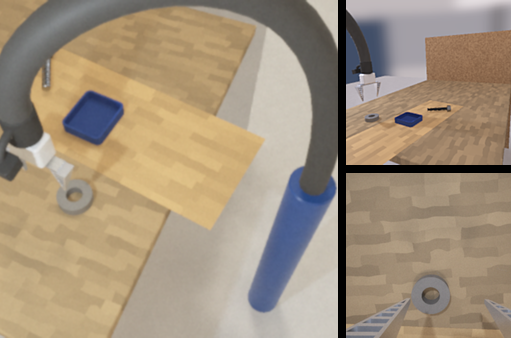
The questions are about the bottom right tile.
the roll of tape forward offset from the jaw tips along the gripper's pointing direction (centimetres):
8
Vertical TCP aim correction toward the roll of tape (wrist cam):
down
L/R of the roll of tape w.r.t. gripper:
left
